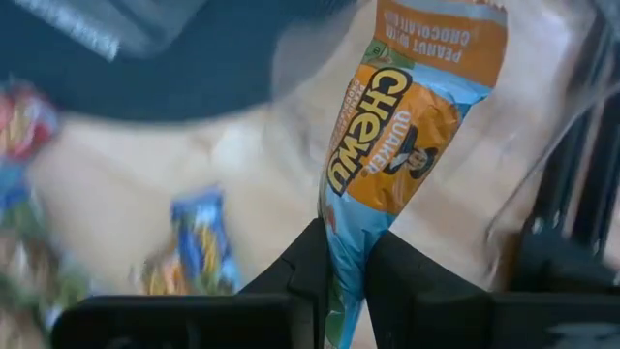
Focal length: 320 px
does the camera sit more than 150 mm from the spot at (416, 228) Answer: yes
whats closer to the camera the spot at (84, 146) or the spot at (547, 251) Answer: The spot at (84, 146) is closest.
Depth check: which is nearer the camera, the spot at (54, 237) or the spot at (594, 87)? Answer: The nearer one is the spot at (54, 237).
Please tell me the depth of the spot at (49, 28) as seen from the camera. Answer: It's roughly 226 mm from the lens.
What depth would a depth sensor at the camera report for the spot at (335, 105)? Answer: The depth is 278 mm.
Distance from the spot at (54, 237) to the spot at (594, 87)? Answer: It comes to 544 mm.
